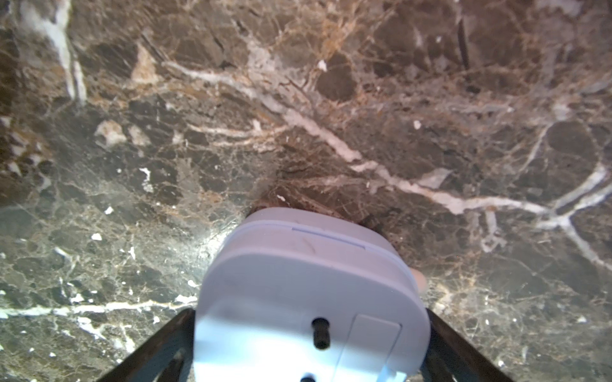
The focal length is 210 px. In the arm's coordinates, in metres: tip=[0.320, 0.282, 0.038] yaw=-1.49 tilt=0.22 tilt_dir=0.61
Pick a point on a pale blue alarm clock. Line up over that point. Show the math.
Pale blue alarm clock: pixel (308, 290)
Where the gripper would land: (304, 318)
Offset right in the image ~ 0.002 m
Offset up in the image ~ 0.026 m
Image right, in the arm's axes = (cos(yaw), sin(yaw)) = (cos(-1.49), sin(-1.49)) = (0.081, -0.997)
Image up, in the arm's axes = (-sin(yaw), cos(yaw)) = (0.997, 0.081)
Move = offset right * image right + offset up * image up = 0.002 * (0.081, -0.997) + 0.026 * (0.997, 0.081) = (0.026, 0.000) m
New position = tip + move = (0.320, 0.282) + (0.026, 0.000) = (0.346, 0.282) m
Length of the move = sqrt(0.026**2 + 0.000**2) = 0.026 m
Already lined up (within 0.02 m)? 0.026 >= 0.02, so no
